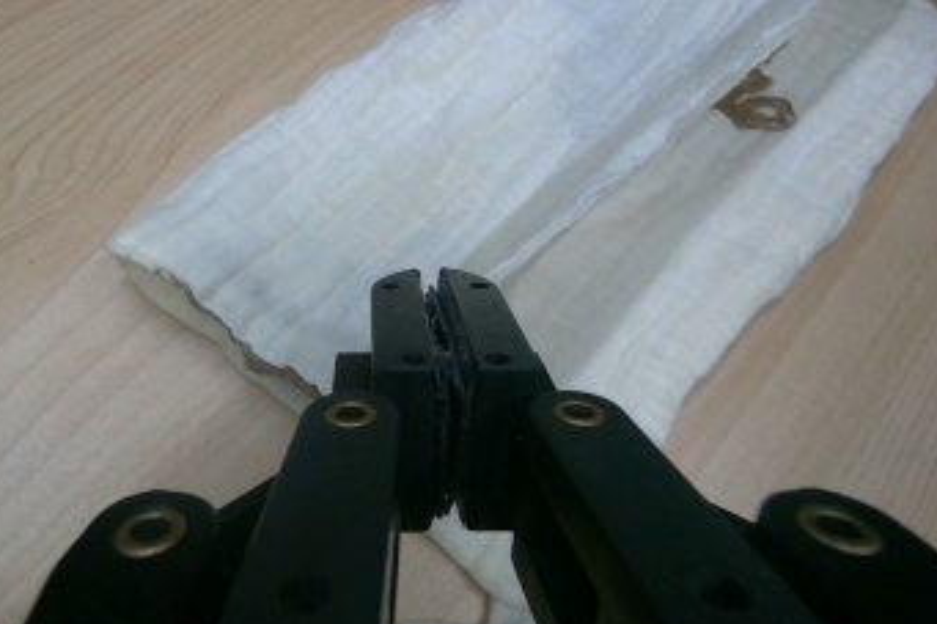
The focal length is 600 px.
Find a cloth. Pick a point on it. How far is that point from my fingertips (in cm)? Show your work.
Where the fingertips would meet: at (440, 340), depth ≈ 11.2 cm
Cloth: at (515, 149), depth ≈ 19.7 cm
Forward = object depth - fingertip depth = 19.7 - 11.2 = 8.5 cm
Right of the fingertips ≈ 3.2 cm
Down from the fingertips ≈ -6.1 cm
Straight-line distance = √(forward² + right² + down²) = √(8.5² + 3.2² + (-6.1)²) = 10.9 cm
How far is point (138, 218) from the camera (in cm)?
17.2
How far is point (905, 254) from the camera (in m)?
0.197
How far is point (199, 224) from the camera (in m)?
0.173
